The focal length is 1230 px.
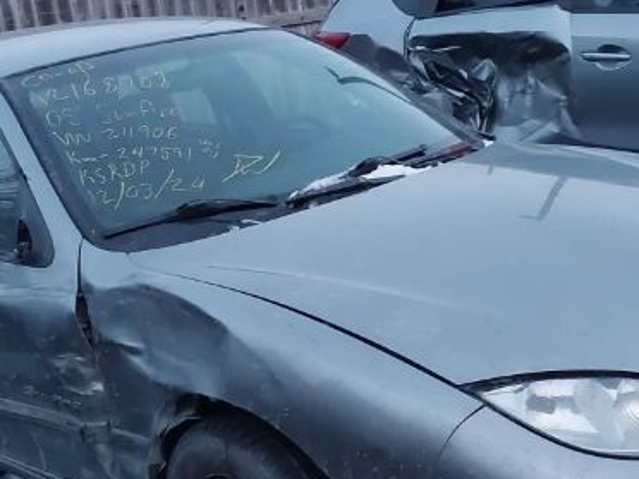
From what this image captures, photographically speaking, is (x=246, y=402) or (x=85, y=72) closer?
(x=246, y=402)

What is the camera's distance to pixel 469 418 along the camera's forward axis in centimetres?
250

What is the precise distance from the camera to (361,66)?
4388mm

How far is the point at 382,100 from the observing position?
13.7ft

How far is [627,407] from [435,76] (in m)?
4.44

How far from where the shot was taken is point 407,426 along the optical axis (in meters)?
2.55

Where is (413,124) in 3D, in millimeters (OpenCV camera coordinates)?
(309, -377, 4070)

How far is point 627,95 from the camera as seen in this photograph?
6126mm

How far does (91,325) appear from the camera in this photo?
10.8 ft

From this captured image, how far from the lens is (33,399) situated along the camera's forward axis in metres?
3.57

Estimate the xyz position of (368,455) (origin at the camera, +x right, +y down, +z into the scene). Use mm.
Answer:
(106, 467, 2618)

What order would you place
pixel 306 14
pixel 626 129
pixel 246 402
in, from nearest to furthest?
pixel 246 402, pixel 626 129, pixel 306 14

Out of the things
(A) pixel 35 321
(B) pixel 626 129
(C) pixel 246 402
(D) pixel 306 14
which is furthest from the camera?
(D) pixel 306 14

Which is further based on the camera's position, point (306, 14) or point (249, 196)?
point (306, 14)

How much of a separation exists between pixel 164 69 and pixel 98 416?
1187 mm

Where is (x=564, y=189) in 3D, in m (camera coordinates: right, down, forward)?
(0.69, -0.14, 3.44)

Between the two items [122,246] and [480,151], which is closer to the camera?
[122,246]

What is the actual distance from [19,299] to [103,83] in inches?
29.8

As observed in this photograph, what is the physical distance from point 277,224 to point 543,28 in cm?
356

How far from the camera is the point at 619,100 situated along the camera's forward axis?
6.17 meters

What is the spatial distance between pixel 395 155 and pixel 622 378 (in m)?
1.44

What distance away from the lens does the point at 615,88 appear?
6.17 metres

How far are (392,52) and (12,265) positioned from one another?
3.85 metres
